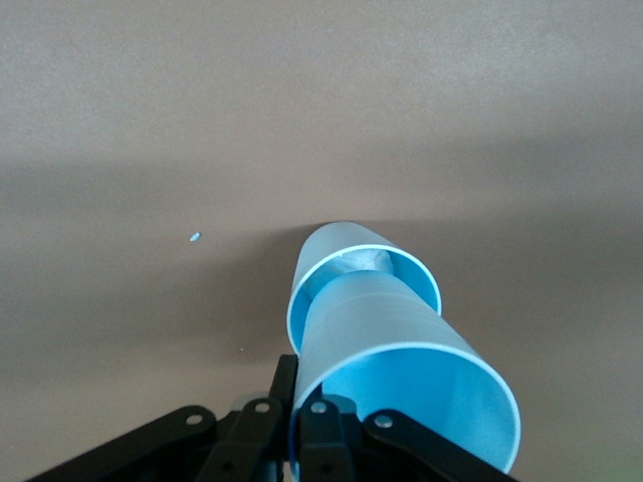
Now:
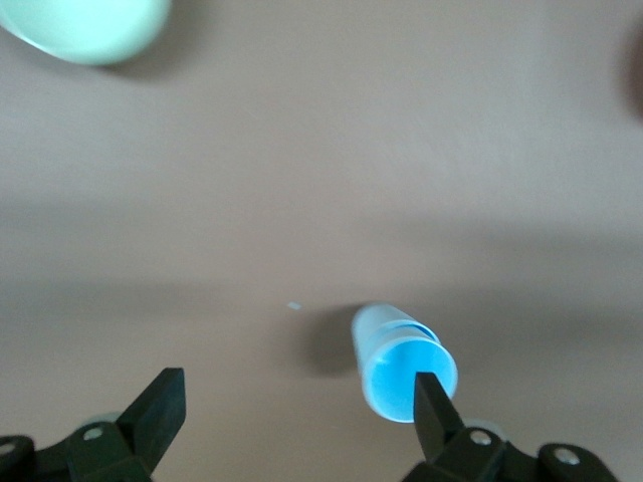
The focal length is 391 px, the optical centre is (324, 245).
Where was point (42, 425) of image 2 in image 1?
out of view
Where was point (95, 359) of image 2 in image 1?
out of view
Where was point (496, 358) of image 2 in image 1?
[538, 302]
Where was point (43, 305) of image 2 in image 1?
out of view
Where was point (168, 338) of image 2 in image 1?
[9, 308]
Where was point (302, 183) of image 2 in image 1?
[180, 18]
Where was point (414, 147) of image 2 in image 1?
out of view
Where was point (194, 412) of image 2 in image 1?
[80, 410]
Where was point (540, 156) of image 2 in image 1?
out of view
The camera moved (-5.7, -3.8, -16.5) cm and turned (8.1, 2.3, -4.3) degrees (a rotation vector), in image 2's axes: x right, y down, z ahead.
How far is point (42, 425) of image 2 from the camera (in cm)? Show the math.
Same point in image 1: out of view, so can't triangulate
Depth ≈ 40.2 cm
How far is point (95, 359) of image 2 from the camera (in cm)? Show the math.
Same point in image 1: out of view, so can't triangulate
Depth ≈ 39.6 cm
